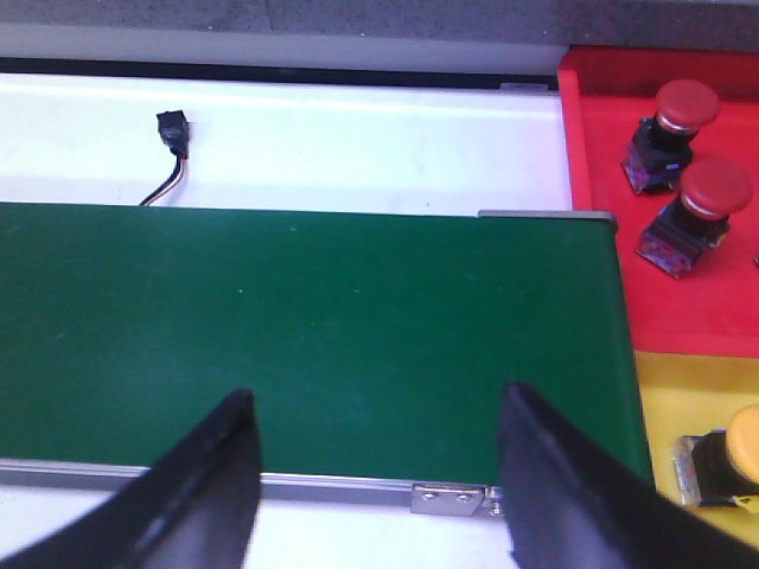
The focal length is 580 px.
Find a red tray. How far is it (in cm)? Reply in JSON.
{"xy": [705, 313], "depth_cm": 37.4}
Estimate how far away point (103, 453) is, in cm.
27.8
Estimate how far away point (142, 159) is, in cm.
45.4
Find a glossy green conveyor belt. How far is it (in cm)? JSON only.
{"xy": [375, 332], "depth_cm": 30.4}
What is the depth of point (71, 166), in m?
0.453
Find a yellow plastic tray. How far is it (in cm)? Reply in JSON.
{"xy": [691, 394], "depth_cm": 34.8}
